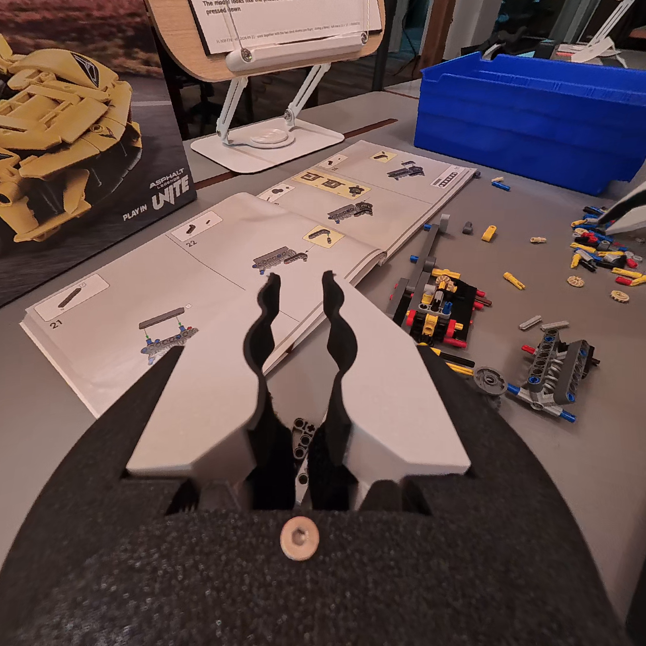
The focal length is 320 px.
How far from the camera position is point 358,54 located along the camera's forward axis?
0.45m

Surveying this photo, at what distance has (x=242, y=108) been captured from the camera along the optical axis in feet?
7.43

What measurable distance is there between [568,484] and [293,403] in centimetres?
16.5

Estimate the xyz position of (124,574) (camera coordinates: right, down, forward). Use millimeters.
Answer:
(-29, 36, 45)

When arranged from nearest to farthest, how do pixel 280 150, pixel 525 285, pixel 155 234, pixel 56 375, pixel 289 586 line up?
1. pixel 289 586
2. pixel 56 375
3. pixel 525 285
4. pixel 155 234
5. pixel 280 150

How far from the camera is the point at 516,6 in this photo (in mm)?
4868

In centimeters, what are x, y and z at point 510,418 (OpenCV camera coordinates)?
(12.0, 6.1, 21.7)

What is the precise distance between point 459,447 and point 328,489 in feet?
0.43

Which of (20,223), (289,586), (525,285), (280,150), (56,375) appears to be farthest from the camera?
(280,150)

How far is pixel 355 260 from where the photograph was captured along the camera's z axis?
0.954 feet

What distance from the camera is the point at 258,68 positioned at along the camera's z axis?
14.31 inches

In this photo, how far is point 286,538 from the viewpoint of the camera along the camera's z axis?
0.05 m

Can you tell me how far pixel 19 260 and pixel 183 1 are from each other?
0.973 ft

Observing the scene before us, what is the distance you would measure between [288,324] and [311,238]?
0.11 meters

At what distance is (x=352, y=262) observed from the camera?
289mm

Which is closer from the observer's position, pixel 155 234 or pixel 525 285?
pixel 525 285

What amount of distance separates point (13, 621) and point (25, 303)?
1.034 ft

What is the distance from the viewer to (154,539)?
49 mm

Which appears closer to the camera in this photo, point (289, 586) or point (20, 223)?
point (289, 586)

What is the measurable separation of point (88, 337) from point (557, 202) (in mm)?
531

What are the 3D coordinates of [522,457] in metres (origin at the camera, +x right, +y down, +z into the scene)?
(0.040, 0.027, 0.069)

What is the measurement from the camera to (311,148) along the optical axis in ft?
1.67

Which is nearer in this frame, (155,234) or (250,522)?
(250,522)
